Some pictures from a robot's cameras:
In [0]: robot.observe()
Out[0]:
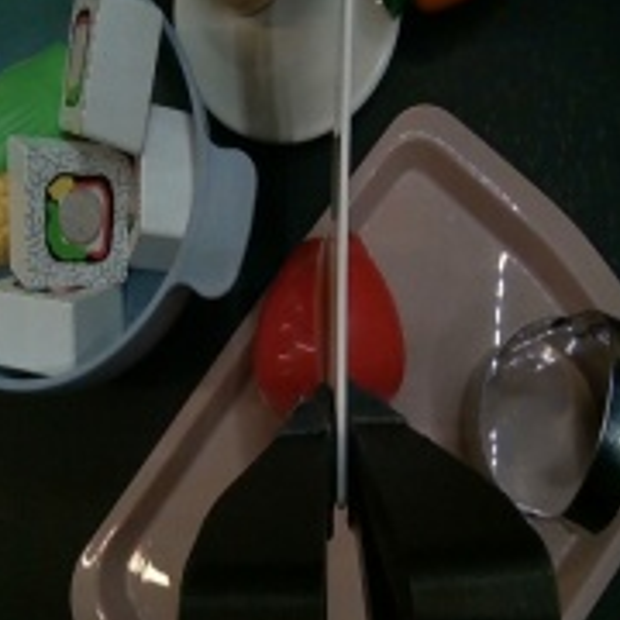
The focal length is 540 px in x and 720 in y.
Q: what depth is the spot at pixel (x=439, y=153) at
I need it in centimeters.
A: 24.3 cm.
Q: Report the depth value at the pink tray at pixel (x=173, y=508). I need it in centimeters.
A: 22.9 cm.
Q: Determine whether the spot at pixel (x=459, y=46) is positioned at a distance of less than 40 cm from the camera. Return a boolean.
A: True
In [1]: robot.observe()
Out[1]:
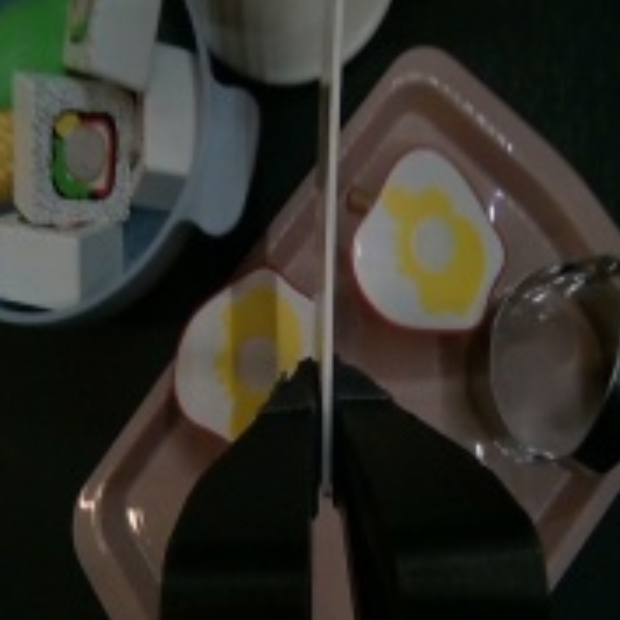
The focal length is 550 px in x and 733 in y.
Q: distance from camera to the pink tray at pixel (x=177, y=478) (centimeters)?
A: 23.6 cm.
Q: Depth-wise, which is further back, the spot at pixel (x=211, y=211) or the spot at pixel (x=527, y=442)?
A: The spot at pixel (x=527, y=442).
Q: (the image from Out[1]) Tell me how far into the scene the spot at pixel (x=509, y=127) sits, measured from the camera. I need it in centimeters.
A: 24.1 cm.
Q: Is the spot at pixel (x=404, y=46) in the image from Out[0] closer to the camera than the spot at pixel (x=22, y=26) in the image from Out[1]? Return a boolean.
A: False
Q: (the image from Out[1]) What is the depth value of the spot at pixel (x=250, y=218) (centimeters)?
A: 25.4 cm.
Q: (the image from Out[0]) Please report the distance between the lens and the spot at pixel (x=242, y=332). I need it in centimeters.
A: 23.3 cm.
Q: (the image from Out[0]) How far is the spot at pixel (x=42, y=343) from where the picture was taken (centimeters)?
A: 19.5 cm.
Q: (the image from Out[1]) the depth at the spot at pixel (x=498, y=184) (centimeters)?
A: 24.8 cm.
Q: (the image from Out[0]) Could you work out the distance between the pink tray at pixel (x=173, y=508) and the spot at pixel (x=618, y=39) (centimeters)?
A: 25.8 cm.
